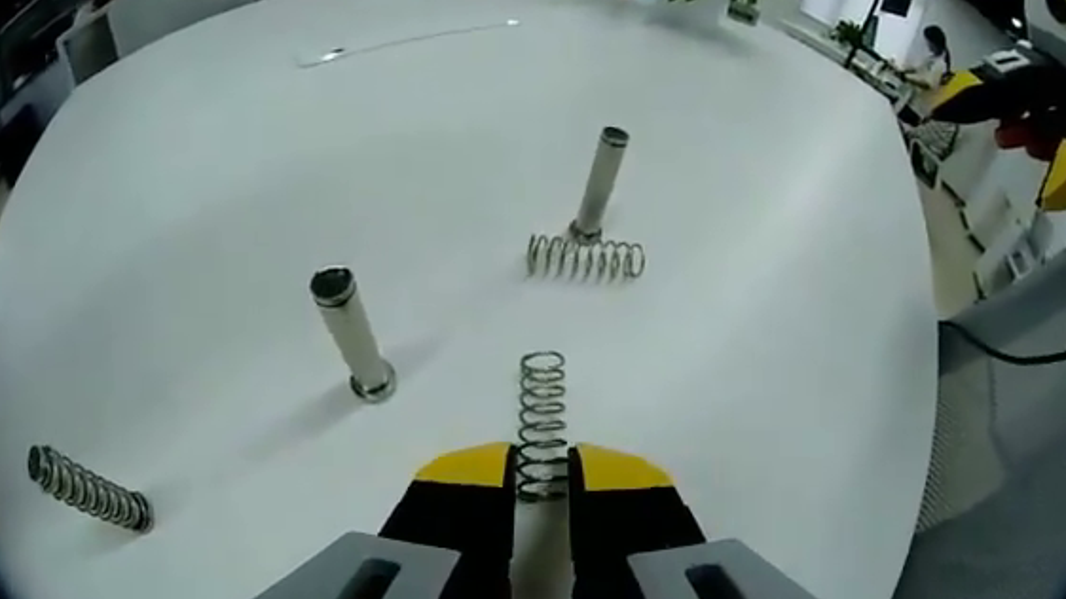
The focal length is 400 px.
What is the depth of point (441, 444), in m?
0.12
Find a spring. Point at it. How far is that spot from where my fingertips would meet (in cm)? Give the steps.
Where the fingertips would meet: pixel (562, 449), depth ≈ 11.6 cm
Spring: pixel (543, 404), depth ≈ 13.4 cm
Ahead = object depth − fingertip depth = 13.4 − 11.6 = 1.8 cm
Right of the fingertips ≈ -0.6 cm
Down from the fingertips ≈ -0.8 cm
Total distance = √(ahead² + right² + down²) = √(1.8² + (-0.6)² + (-0.8)²) = 2.1 cm
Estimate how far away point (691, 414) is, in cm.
14.0
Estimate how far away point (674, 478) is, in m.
0.12
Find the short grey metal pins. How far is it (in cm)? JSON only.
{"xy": [353, 336], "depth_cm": 9.7}
